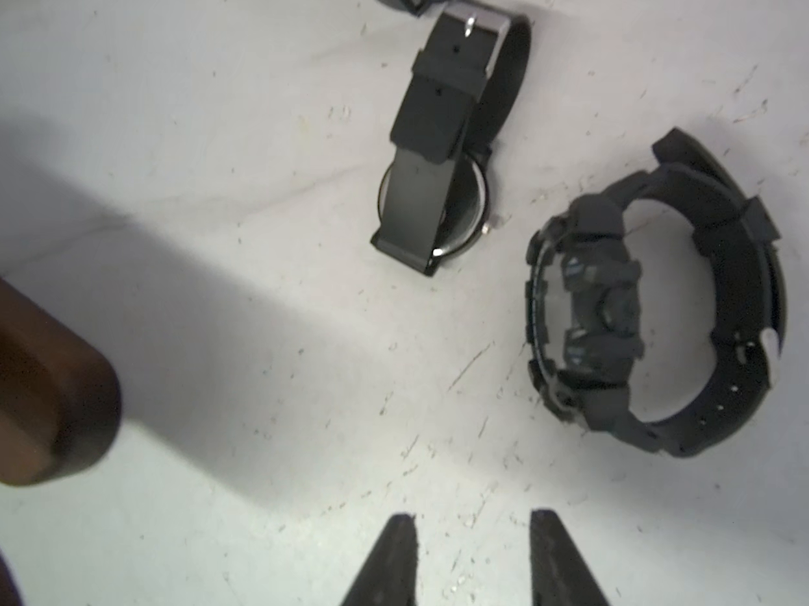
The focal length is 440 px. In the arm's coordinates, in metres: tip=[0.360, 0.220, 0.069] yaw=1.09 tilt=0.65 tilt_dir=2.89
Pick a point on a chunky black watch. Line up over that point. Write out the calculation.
Chunky black watch: at (582, 300)
Going straight down, the gripper lands at: (497, 476)
Gap right in the image: about 0.026 m
Gap up in the image: about 0.048 m
Image right, in the arm's axes = (cos(yaw), sin(yaw)) = (cos(1.09), sin(1.09)) = (0.462, 0.887)
Image up, in the arm's axes = (-sin(yaw), cos(yaw)) = (-0.887, 0.462)
Move = gap right * image right + gap up * image up = 0.026 * (0.462, 0.887) + 0.048 * (-0.887, 0.462) = (-0.031, 0.045) m
Target = tip + move = (0.360, 0.220) + (-0.031, 0.045) = (0.329, 0.265) m
Length of the move = sqrt((-0.031)^2 + 0.045^2) = 0.055 m
Lined up to begin with (within 0.02 m)? 0.055 >= 0.02, so no
